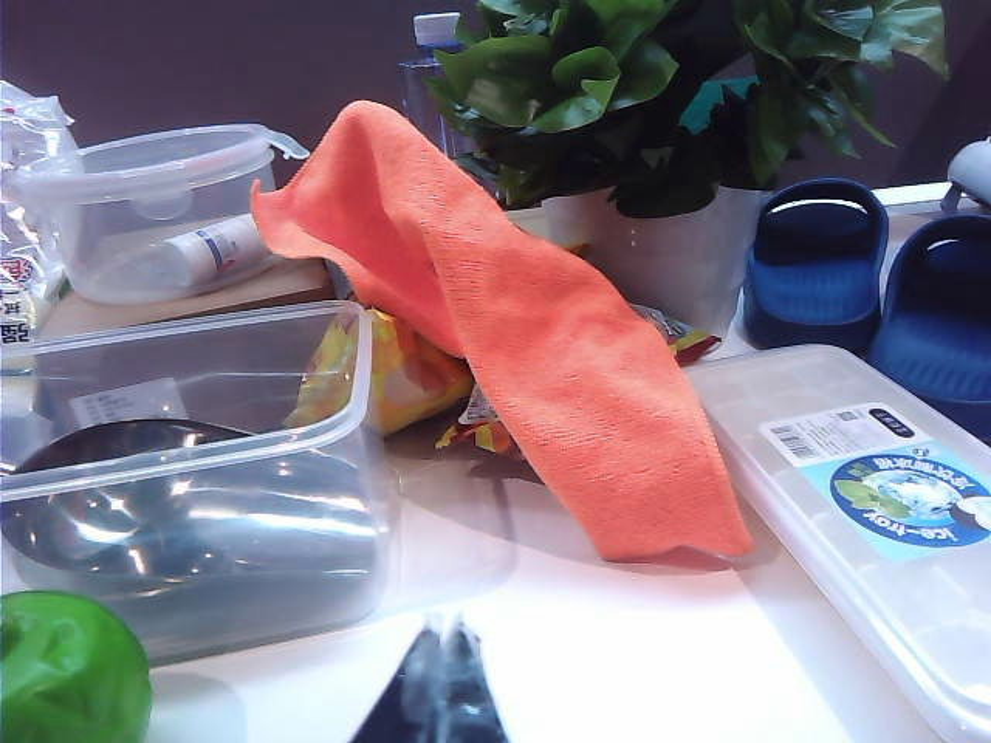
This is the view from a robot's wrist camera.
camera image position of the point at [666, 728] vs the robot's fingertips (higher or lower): lower
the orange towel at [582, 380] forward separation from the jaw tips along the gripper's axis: 22 centimetres
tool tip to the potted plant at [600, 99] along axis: 27 centimetres
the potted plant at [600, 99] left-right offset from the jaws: 5 centimetres to the right
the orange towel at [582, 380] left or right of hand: right
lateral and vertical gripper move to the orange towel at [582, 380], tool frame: 4 centimetres to the right / 9 centimetres down
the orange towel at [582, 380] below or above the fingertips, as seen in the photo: above
